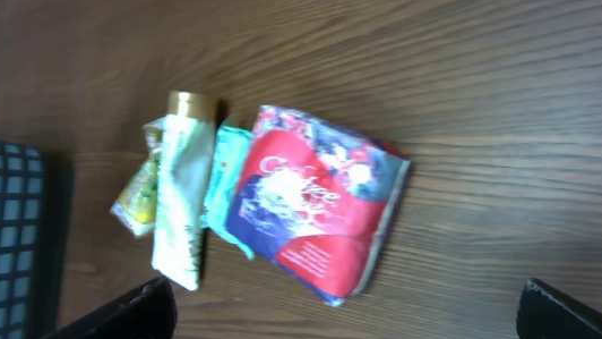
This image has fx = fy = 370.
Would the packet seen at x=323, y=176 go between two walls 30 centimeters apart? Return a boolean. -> true
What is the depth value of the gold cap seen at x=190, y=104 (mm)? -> 376
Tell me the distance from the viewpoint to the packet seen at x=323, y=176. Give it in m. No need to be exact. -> 0.28
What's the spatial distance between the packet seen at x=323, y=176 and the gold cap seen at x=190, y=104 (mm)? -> 186
